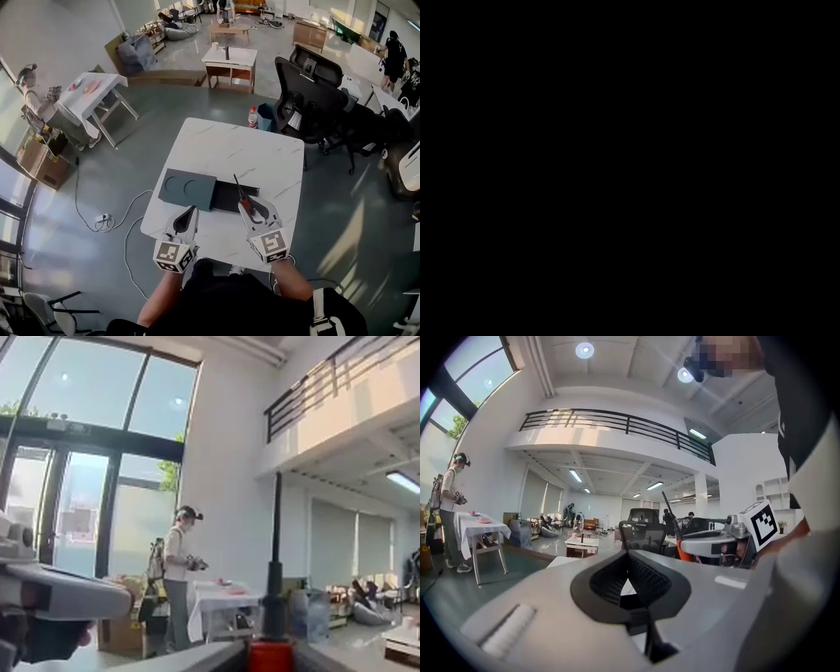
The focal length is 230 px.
The spot at [111, 428] closer than the spot at [178, 595]? True or false?
Answer: False
Checking: how far is the spot at [359, 341] from my camera right now? Report lengths in meters.
Answer: 2.10 m
From the camera, how far is the spot at [315, 454]? Report lengths in meters.
Answer: 2.66 m
Quick sanity check: the spot at [108, 492] more than 2 m out from the camera? True or false?
Answer: True
Estimate the distance between the camera and the spot at [301, 337]. Report lengths in meters.
Answer: 3.46 m
The spot at [211, 492] is how far from the camera? Report lengths in meters.
Answer: 3.55 m
